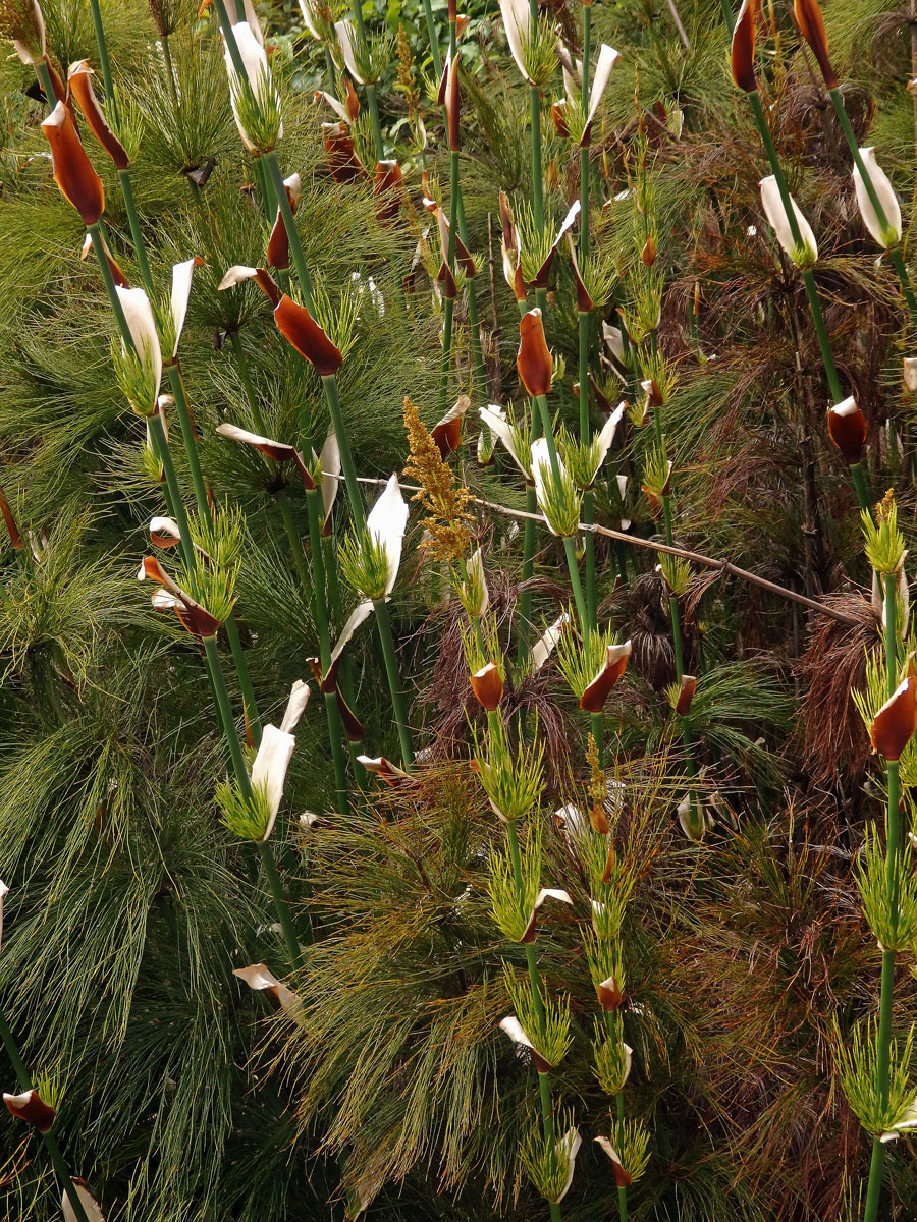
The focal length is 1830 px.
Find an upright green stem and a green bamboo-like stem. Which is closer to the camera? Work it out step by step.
Upright green stem: pixel (346, 464), depth: about 116.8 cm
Green bamboo-like stem: pixel (893, 915), depth: about 91.9 cm
Compare the depths: 91.9 < 116.8
Closer: green bamboo-like stem
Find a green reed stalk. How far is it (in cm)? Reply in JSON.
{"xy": [210, 641], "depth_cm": 112.8}
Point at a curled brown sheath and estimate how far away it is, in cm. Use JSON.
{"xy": [73, 166], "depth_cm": 106.5}
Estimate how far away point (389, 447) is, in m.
1.497
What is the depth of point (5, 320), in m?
1.574
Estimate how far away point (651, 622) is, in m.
1.573
